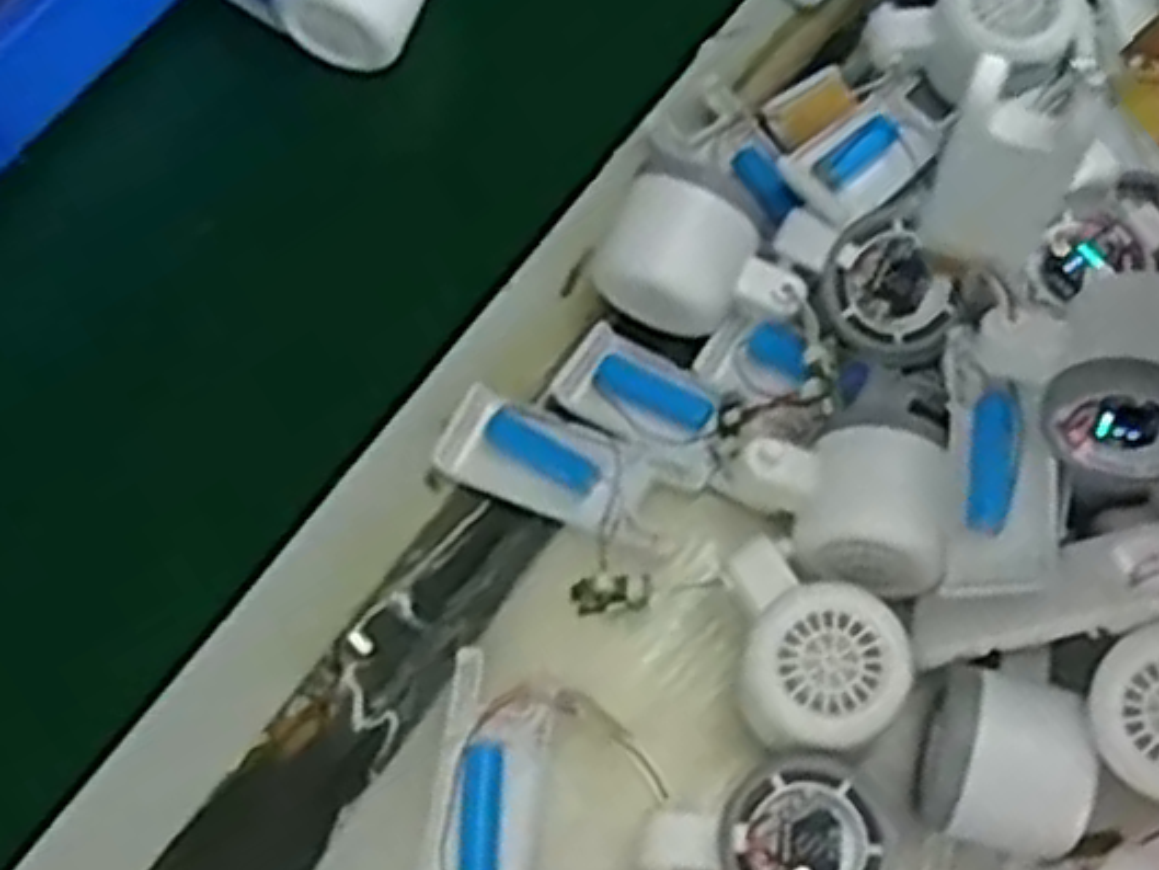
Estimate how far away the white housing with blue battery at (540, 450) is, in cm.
56.7
